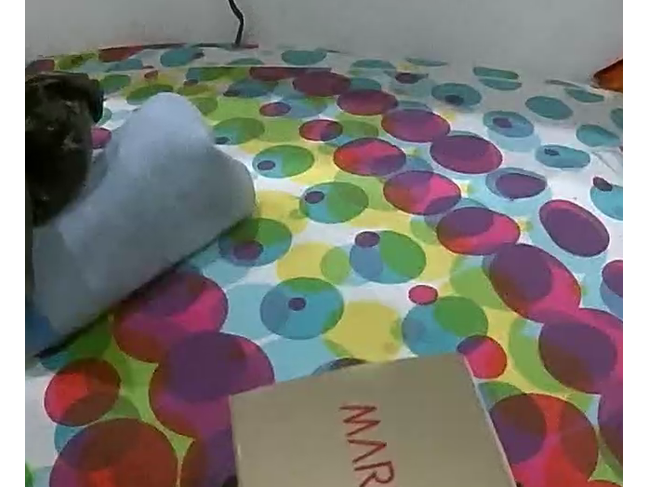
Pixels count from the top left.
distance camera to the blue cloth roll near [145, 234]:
16 centimetres
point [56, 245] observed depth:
15 centimetres
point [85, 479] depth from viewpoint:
13 centimetres
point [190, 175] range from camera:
17 centimetres
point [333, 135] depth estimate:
24 centimetres
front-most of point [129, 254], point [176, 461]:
point [176, 461]
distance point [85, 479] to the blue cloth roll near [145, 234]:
7 centimetres
